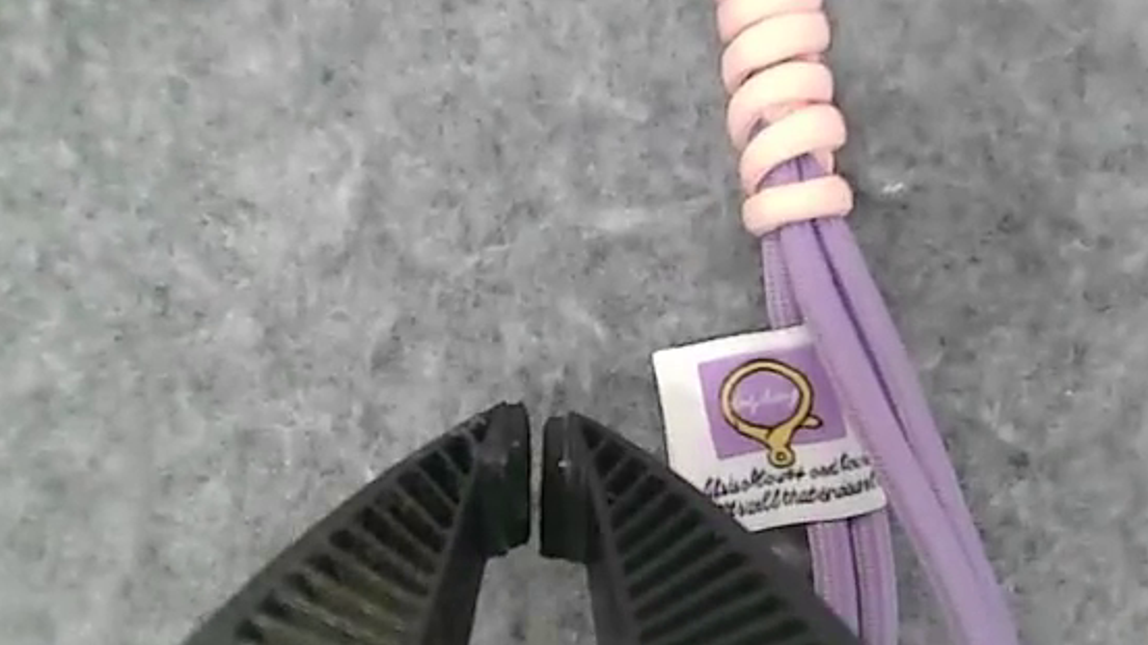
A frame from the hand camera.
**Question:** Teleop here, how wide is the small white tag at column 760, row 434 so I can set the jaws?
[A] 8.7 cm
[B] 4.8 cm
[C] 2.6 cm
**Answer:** C

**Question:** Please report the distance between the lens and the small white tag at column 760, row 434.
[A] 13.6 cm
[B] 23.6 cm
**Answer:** A

